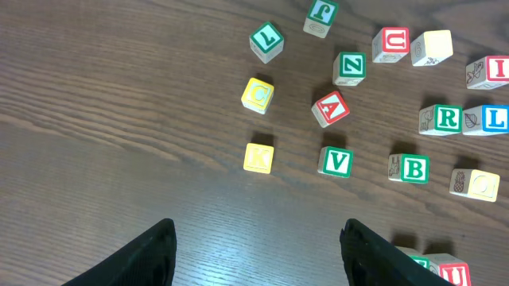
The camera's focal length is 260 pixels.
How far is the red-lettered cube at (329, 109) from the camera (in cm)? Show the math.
Actual size ≈ 3.0 cm
Edges: (323, 97), (336, 121)
Size in the image = √((336 - 323)² + (121 - 97)²) = 27 px
Depth = focal length · actual size / size in the image = 260 · 3.0 / 27 = 28.9 cm
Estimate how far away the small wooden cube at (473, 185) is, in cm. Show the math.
Actual size ≈ 3.1 cm
Edges: (471, 198), (477, 170)
Size in the image = √((477 - 471)² + (198 - 170)²) = 29 px
Depth = focal length · actual size / size in the image = 260 · 3.1 / 29 = 27.8 cm
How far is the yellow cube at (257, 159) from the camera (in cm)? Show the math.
Actual size ≈ 3.1 cm
Edges: (256, 172), (260, 144)
Size in the image = √((260 - 256)² + (172 - 144)²) = 28 px
Depth = focal length · actual size / size in the image = 260 · 3.1 / 28 = 28.8 cm
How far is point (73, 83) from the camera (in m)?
0.335
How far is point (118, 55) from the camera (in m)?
0.336
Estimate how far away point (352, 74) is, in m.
0.291
